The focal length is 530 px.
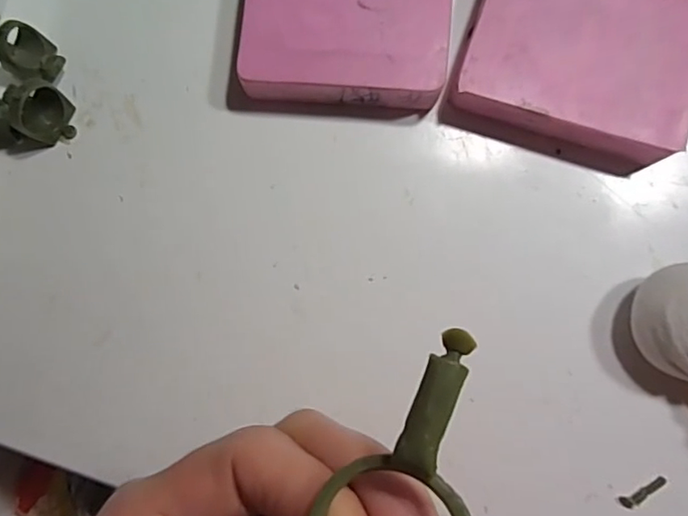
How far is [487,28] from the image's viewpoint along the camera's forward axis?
223mm

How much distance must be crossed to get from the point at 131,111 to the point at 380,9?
120mm

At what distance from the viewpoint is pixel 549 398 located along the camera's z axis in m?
0.225

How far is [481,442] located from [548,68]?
150 mm

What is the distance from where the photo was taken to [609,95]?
220 millimetres

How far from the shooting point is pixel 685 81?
22.0cm

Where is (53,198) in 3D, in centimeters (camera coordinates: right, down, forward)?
(-13.4, -2.8, 23.1)

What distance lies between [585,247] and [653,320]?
1.51 inches

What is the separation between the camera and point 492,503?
22.0 centimetres

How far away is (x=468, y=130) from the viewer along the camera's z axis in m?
0.237

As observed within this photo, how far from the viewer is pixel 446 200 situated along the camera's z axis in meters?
0.234

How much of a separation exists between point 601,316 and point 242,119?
171mm

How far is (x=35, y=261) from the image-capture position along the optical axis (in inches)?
8.99

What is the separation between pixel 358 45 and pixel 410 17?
24mm

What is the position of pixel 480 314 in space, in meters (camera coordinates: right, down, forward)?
(0.055, 0.023, 0.230)

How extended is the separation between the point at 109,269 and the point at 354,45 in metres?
0.144

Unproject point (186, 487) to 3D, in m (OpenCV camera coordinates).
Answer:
(-0.035, 0.050, 0.114)

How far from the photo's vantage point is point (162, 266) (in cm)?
23.1
